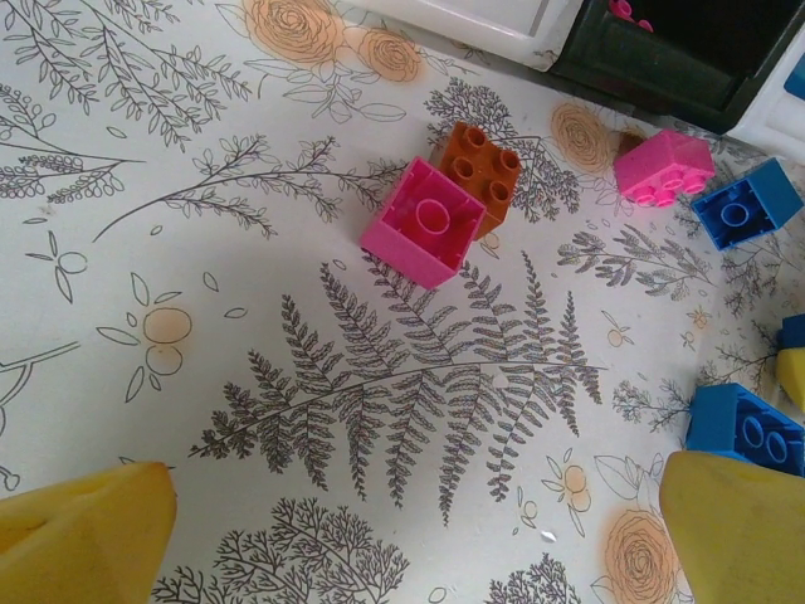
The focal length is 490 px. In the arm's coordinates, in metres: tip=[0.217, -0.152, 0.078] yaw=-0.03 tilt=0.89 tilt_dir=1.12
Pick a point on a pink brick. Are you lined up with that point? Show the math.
Pink brick: at (425, 223)
Going straight down, the gripper lands at: (318, 480)
Gap right in the picture ≈ 0.027 m
Gap up in the picture ≈ 0.083 m
Picture right, in the arm's axes = (cos(yaw), sin(yaw)) = (cos(-0.03), sin(-0.03)) = (1.000, -0.030)
Picture up, in the arm's axes = (-sin(yaw), cos(yaw)) = (0.030, 1.000)
Move = gap right × picture right + gap up × picture up = 0.027 × (1.000, -0.030) + 0.083 × (0.030, 1.000) = (0.029, 0.082) m
New position = tip + move = (0.217, -0.152) + (0.029, 0.082) = (0.246, -0.070) m
Distance to move = √(0.029² + 0.082²) = 0.087 m
Lined up (within 0.02 m)? 0.087 ≥ 0.02, so no
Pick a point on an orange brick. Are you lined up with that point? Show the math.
Orange brick: at (484, 170)
Going straight down, the gripper lands at: (318, 480)
Gap right in the picture ≈ 0.052 m
Gap up in the picture ≈ 0.111 m
Picture right, in the arm's axes = (cos(yaw), sin(yaw)) = (cos(-0.03), sin(-0.03)) = (1.000, -0.030)
Picture up, in the arm's axes = (-sin(yaw), cos(yaw)) = (0.030, 1.000)
Move = gap right × picture right + gap up × picture up = 0.052 × (1.000, -0.030) + 0.111 × (0.030, 1.000) = (0.055, 0.109) m
New position = tip + move = (0.217, -0.152) + (0.055, 0.109) = (0.272, -0.043) m
Distance to move = √(0.055² + 0.109²) = 0.122 m
Lined up (within 0.02 m)? 0.122 ≥ 0.02, so no
